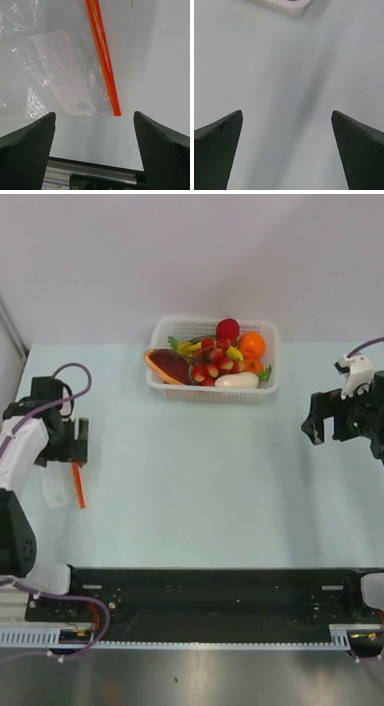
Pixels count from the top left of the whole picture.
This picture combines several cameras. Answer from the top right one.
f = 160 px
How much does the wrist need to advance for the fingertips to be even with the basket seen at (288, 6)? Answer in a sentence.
Only counting the approach direction, the basket seen at (288, 6) is forward of the fingertip plane by 22.7 cm.
